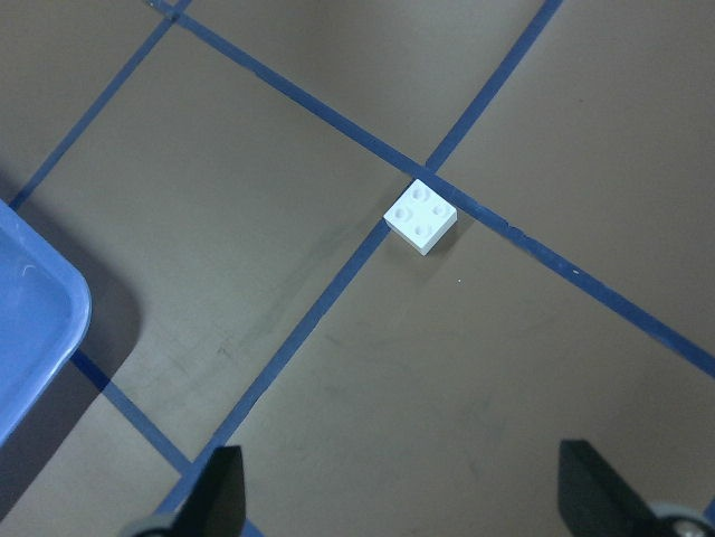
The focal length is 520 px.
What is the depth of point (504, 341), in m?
0.307
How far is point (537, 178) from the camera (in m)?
0.325
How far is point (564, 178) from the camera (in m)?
0.322
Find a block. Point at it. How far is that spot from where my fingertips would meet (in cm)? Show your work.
Where the fingertips would meet: at (398, 457), depth ~ 16.0 cm
Block: at (420, 217), depth ~ 31.2 cm
Forward = object depth - fingertip depth = 31.2 - 16.0 = 15.2 cm
Right of the fingertips ~ 2.5 cm
Down from the fingertips ~ -8.9 cm
Distance = sqrt(forward**2 + right**2 + down**2) = sqrt(15.2**2 + 2.5**2 + (-8.9)**2) = 17.8 cm
